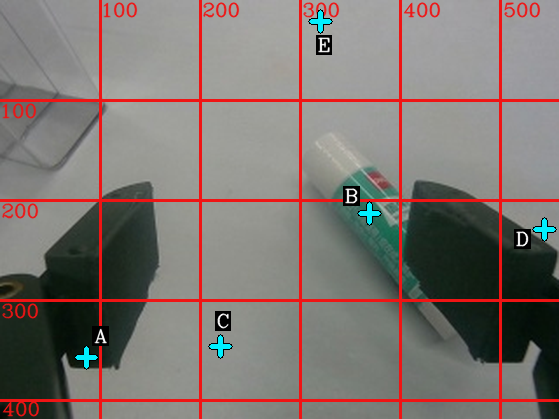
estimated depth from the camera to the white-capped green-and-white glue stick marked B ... 6.1in
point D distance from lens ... 6.8in
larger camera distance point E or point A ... Point E
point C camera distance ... 6.1in
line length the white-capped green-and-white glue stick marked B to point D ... 3.2in
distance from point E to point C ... 8.8in
